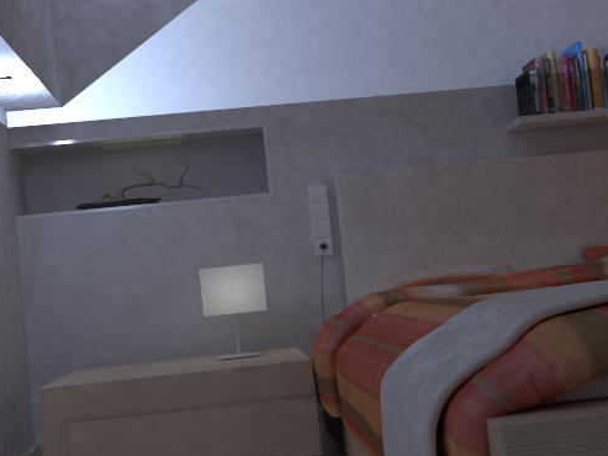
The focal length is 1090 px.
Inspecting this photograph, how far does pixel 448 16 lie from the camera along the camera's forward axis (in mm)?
4545

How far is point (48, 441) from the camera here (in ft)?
11.2

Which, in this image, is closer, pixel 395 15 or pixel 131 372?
pixel 131 372

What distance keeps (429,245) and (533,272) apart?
2.85 ft

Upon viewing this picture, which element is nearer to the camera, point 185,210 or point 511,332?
point 511,332

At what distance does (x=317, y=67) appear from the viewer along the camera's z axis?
14.7 ft

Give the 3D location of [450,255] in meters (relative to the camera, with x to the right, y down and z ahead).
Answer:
(0.59, 0.11, 4.38)

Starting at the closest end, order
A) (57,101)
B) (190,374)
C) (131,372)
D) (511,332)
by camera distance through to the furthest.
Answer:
(511,332), (190,374), (131,372), (57,101)

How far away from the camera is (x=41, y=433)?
4324mm

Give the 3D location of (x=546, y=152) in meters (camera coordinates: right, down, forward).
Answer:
(1.01, -0.32, 4.54)

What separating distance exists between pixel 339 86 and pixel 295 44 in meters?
0.25

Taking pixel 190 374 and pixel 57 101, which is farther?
pixel 57 101

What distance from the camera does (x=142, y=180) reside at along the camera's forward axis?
4.71 meters

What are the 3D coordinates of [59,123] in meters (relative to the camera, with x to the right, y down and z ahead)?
(-0.98, -0.42, 4.40)

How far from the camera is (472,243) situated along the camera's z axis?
173 inches

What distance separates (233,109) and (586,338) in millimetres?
3078

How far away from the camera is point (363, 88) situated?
14.8 ft

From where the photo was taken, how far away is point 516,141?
4.53m

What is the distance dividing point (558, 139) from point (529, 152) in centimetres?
13

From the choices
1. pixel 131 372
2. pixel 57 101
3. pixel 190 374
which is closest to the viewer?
pixel 190 374

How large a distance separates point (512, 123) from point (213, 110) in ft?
3.97

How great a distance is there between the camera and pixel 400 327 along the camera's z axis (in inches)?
101

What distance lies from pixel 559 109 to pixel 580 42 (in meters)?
0.28
